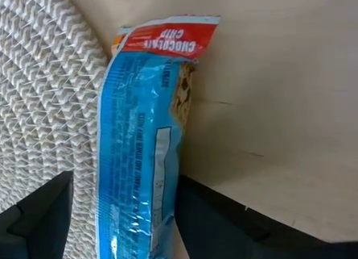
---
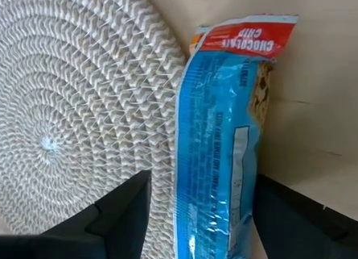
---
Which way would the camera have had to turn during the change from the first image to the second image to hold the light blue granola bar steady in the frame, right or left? right
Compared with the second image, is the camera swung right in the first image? yes
